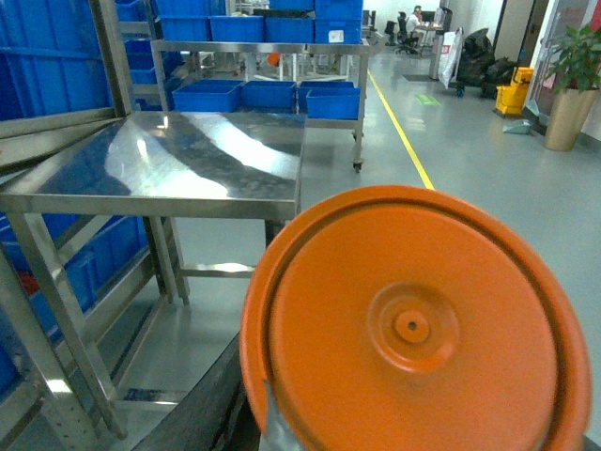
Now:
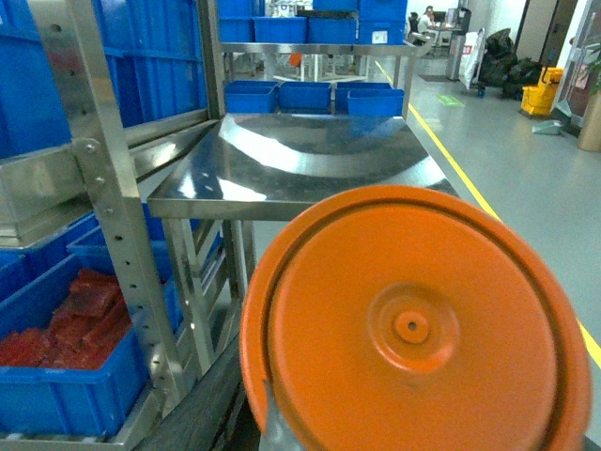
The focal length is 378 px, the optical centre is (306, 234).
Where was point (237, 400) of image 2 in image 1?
on the gripper
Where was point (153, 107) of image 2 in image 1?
[33, 105]
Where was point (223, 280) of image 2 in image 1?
[147, 276]
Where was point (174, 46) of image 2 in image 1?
[63, 44]
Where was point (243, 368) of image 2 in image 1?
on the gripper
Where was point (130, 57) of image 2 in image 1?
[3, 55]
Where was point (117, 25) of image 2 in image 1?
out of view
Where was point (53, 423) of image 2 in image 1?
out of view
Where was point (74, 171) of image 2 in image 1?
out of view
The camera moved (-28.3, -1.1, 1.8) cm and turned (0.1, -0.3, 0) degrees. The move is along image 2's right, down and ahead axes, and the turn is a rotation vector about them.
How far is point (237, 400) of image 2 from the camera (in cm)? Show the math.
In image 1: it moves with the camera, so can't triangulate
Estimated depth: about 6.9 cm
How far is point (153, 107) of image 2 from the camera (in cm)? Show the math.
In image 1: (33, 105)
Lens distortion: small
Without the rotation = (33, 105) rotated by (-0.1, 0.3, 0) degrees = (36, 106)
Shift in x = 36 - 153 = -117 px
Pixels from centre = 36 - 306 = -270 px
Depth = (focal length * move right - pixels from centre * move ahead) / shift = (378 * (-28.3) - (-270) * 1.8) / (-117) = (-10697.4 - (-486)) / (-117) = -10211.4 / (-117) = 87.3 cm
